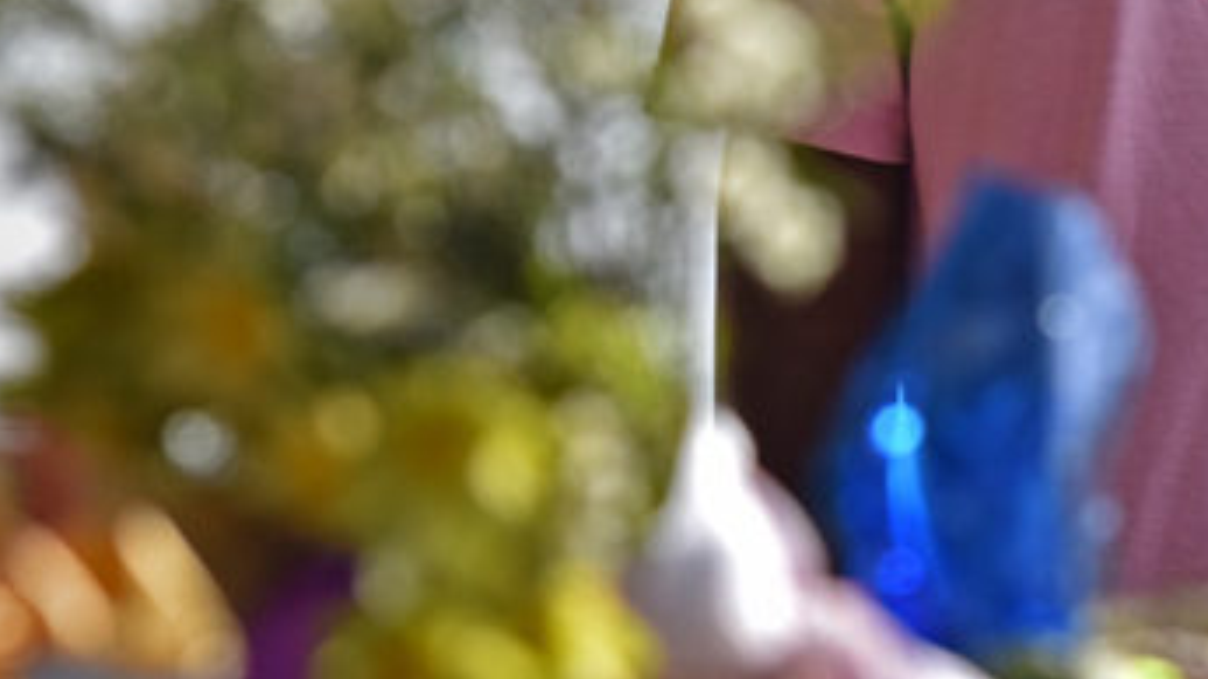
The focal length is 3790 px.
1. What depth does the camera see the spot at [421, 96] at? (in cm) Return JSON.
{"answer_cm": 119.2}
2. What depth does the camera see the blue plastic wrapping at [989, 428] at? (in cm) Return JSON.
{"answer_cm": 126.8}
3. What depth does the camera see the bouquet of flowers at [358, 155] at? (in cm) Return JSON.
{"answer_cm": 117.9}
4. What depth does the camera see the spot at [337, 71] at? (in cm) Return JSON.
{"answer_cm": 118.1}
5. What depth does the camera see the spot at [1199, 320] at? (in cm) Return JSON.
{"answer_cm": 163.9}
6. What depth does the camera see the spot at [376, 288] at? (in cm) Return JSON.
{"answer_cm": 116.7}
